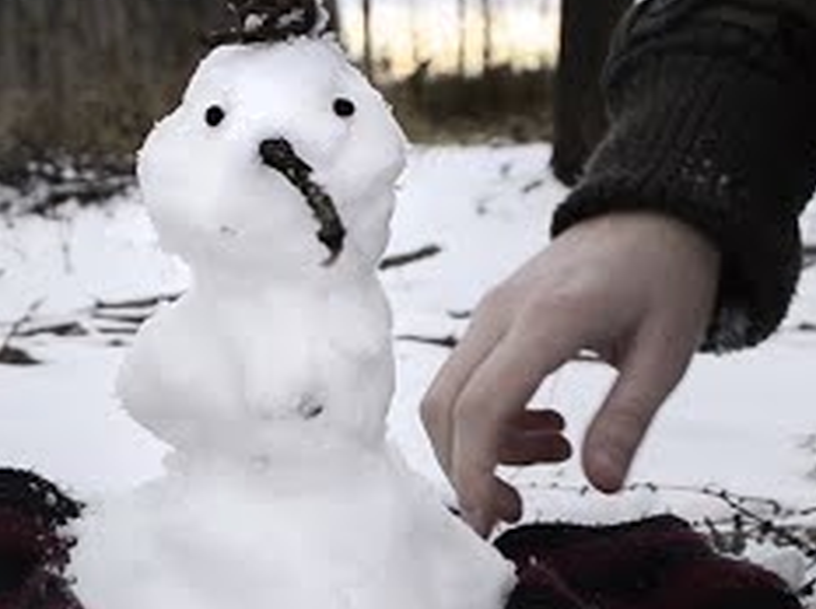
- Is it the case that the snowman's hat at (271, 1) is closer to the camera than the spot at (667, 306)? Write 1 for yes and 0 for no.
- 1
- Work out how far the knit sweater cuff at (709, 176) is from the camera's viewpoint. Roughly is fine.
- 90 centimetres or so.
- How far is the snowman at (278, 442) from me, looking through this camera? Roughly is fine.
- Maybe 73 centimetres.
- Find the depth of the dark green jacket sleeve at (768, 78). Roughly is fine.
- Its depth is about 95 centimetres.
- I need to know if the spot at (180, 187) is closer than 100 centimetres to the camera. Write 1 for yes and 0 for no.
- 1
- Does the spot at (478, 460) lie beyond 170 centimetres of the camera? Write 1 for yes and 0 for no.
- 0
